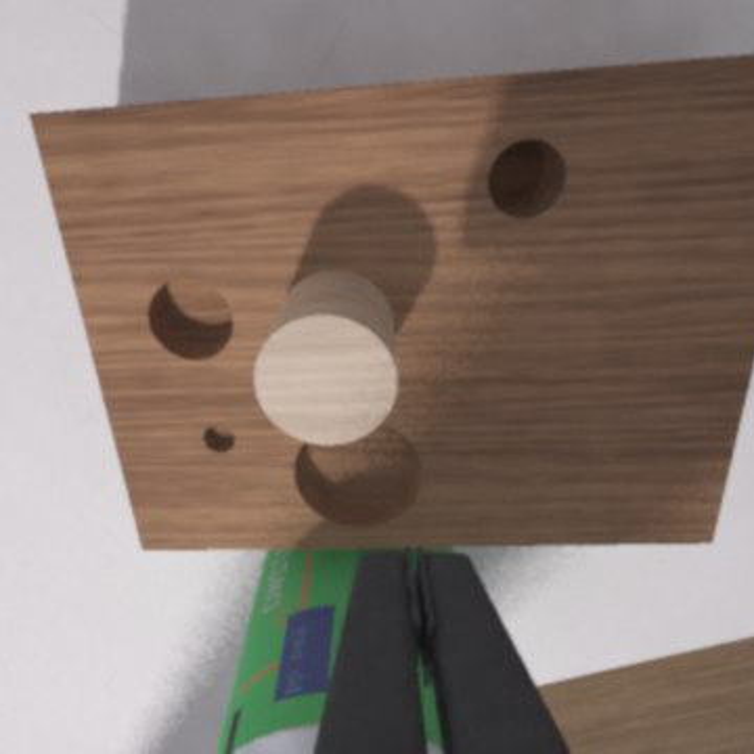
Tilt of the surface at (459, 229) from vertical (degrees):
90
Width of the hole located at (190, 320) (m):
0.02
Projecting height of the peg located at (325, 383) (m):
0.03
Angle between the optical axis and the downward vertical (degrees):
25
